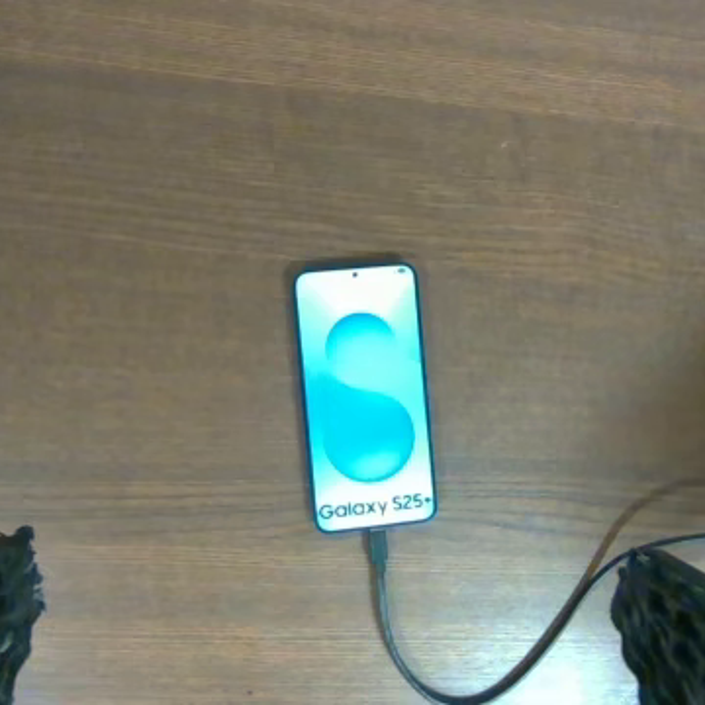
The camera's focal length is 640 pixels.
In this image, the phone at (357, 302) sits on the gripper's right.
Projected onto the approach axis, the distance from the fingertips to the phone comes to 11.3 inches.
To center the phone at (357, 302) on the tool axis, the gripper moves 0.5 inches right and 2.7 inches down.
